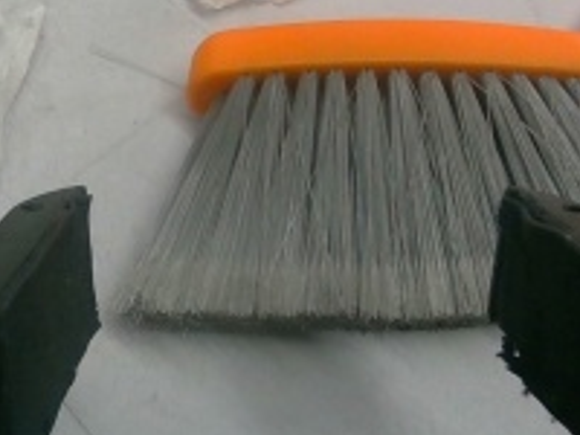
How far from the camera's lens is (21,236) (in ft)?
0.259

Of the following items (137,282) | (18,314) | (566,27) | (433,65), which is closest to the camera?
(18,314)

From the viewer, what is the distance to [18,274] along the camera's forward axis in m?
0.071

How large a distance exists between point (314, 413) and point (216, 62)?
0.087 meters

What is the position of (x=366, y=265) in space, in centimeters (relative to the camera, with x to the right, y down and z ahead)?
(1.6, 1.0, 13.8)

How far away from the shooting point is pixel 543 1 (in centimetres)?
20.3

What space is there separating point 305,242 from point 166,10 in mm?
87

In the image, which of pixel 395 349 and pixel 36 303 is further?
pixel 395 349

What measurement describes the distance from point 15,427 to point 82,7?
0.463ft

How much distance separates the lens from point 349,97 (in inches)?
6.32

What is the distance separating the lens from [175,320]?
138 millimetres

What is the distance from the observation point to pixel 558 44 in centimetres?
16.9

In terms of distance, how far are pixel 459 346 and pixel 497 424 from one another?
0.71 inches

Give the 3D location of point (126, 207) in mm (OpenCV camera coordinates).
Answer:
(-41, -3, 153)

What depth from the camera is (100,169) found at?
156 mm

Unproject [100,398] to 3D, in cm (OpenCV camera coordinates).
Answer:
(-4.1, 3.9, 13.3)

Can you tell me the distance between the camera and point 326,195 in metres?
0.145

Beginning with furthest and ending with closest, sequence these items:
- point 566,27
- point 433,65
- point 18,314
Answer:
point 566,27 > point 433,65 > point 18,314

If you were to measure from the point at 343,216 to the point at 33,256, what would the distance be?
0.081 metres

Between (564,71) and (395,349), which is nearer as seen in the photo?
(395,349)

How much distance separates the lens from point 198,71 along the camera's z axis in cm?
15.9

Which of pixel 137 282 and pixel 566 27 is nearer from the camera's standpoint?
pixel 137 282

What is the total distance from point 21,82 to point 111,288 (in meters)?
0.064
